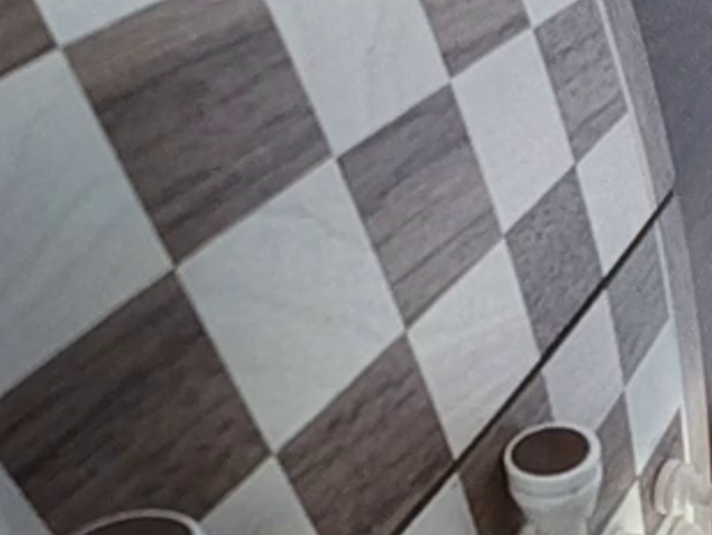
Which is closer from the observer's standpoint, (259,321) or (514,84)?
(259,321)

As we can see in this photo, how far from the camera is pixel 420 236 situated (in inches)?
4.86

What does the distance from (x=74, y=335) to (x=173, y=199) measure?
0.020m

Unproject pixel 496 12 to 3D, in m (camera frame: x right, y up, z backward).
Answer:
(0.027, 0.047, -0.138)

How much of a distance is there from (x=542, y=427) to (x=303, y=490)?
0.057 meters

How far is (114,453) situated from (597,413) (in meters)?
0.120

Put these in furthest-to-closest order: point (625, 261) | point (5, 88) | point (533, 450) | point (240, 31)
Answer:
1. point (625, 261)
2. point (533, 450)
3. point (240, 31)
4. point (5, 88)

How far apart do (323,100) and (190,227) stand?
0.094ft

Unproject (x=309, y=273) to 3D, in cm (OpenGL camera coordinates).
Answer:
(-0.6, -0.1, -10.7)

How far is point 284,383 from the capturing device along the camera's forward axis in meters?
0.104

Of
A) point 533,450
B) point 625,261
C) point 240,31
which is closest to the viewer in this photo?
point 240,31

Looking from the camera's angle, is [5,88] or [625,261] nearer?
[5,88]

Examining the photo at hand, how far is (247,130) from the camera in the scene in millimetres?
99

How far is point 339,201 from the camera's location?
0.111 meters

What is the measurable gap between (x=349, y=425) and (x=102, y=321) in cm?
4.3

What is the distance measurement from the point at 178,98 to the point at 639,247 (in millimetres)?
128

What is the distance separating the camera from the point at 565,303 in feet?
0.513

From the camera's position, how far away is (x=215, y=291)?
9.6 cm

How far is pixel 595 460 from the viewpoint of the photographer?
0.134 metres

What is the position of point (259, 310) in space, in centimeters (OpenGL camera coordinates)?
(-1.3, -0.6, -10.1)

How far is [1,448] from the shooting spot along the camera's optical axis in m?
0.076

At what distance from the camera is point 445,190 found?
5.02 inches
